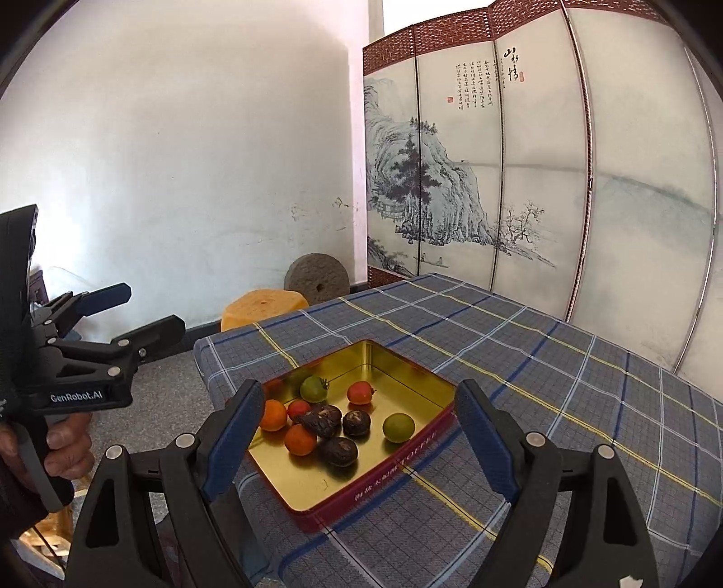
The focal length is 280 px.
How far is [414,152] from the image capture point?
53.72 inches

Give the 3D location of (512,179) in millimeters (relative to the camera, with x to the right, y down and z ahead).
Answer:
(655, -547, 969)

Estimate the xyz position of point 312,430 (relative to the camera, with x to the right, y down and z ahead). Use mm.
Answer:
(-49, 130, 274)

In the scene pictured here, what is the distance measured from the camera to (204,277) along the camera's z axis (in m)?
1.496

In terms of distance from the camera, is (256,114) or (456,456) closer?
(456,456)

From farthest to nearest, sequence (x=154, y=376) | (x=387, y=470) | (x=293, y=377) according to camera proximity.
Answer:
(x=154, y=376) → (x=293, y=377) → (x=387, y=470)

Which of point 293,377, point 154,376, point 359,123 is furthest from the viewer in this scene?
point 359,123

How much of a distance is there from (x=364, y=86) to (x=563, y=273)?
5.445 feet

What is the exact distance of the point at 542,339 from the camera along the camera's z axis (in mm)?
485

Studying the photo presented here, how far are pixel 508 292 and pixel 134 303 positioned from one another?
2.011 metres

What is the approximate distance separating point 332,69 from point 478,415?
211.4cm

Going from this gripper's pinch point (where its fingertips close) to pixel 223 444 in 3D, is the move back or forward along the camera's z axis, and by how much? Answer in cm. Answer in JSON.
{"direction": "back", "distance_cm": 5.7}

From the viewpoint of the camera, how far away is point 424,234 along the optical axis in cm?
151.0

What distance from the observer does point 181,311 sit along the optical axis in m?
1.473

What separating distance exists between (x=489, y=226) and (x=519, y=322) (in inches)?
30.39

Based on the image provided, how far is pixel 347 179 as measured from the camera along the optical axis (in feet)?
5.887

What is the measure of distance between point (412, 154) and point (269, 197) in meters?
0.886

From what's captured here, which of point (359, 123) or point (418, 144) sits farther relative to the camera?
point (359, 123)

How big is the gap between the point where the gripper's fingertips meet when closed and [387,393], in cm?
26.5

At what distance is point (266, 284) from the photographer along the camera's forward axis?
1.738 metres

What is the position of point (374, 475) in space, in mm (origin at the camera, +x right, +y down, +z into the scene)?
(13, 148, 215)

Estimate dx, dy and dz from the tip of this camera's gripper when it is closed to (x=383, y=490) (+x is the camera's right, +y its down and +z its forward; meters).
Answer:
(0.023, 0.148, 0.109)

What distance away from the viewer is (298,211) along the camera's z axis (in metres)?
1.692

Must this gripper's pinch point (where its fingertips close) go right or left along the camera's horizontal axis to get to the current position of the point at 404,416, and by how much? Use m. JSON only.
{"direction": "right", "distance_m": 0.049}

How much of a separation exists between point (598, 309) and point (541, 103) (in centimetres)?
79.0

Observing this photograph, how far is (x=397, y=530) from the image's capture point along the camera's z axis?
0.194 metres

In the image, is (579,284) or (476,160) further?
(476,160)
